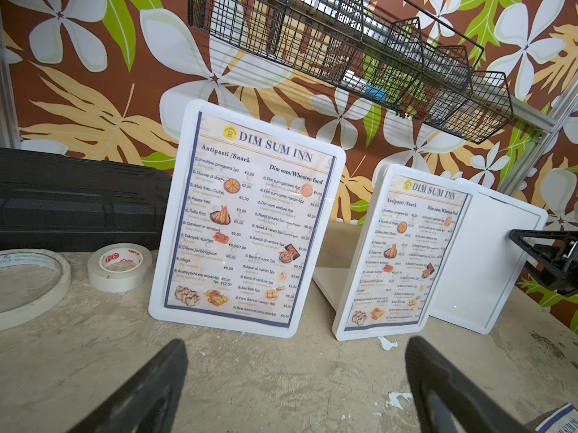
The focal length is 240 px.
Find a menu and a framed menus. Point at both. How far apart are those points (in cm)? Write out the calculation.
Menu: at (421, 211), depth ~ 30.5 cm
Framed menus: at (258, 176), depth ~ 25.5 cm
Gap in the image plane ~ 20.0 cm
Depth gap = 30.5 - 25.5 = 5.0 cm
Distance = sqrt(gap in the image plane**2 + depth gap**2) = sqrt(20.0**2 + 5.0**2) = 20.6 cm
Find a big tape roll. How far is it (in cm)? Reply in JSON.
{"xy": [29, 311], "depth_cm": 22.4}
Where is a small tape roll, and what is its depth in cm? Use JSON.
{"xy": [113, 275], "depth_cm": 27.2}
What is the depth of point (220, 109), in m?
0.242
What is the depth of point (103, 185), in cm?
31.9
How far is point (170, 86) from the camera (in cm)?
45.1
